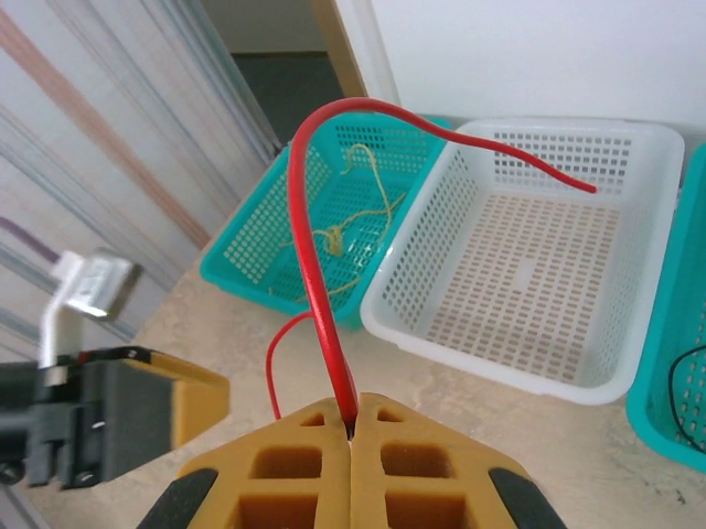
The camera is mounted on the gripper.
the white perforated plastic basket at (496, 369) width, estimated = 10 inches
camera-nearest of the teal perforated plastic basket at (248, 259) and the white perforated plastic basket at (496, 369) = the white perforated plastic basket
